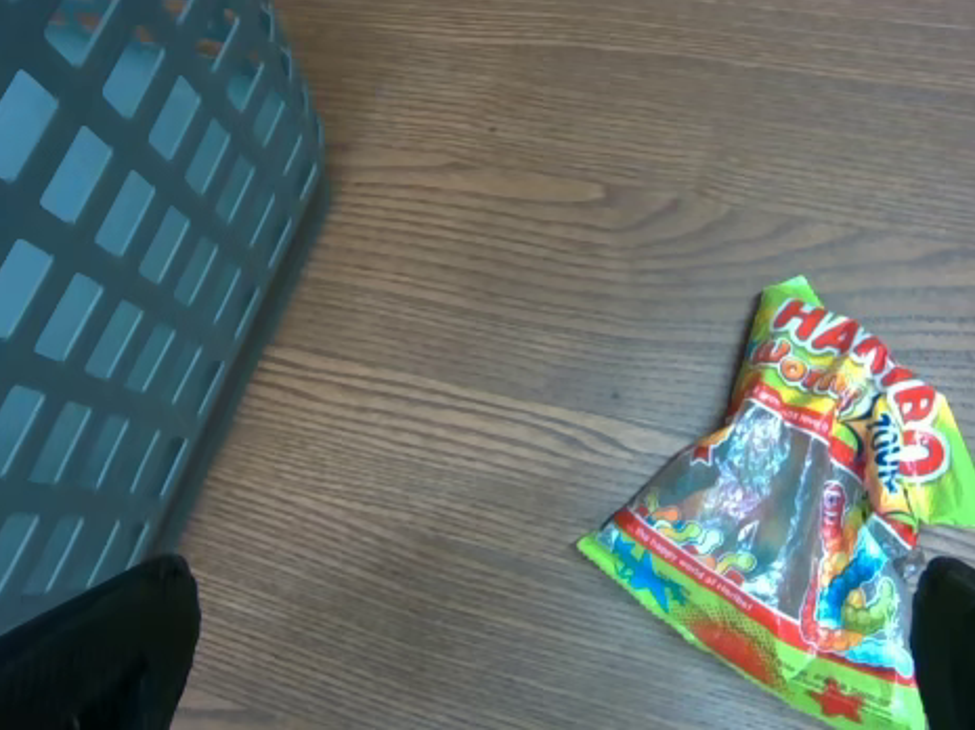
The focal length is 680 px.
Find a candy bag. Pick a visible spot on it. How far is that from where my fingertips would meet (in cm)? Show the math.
Where the fingertips would meet: pixel (538, 596), depth ~ 9.5 cm
Candy bag: pixel (760, 544), depth ~ 26.5 cm
Forward = object depth - fingertip depth = 26.5 - 9.5 = 17.0 cm
Right of the fingertips ~ 8.4 cm
Down from the fingertips ~ 4.0 cm
Straight-line distance = sqrt(forward**2 + right**2 + down**2) = sqrt(17.0**2 + 8.4**2 + 4.0**2) = 19.4 cm
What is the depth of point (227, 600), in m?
0.091
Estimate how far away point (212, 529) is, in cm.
32.6
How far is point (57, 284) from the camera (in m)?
0.196
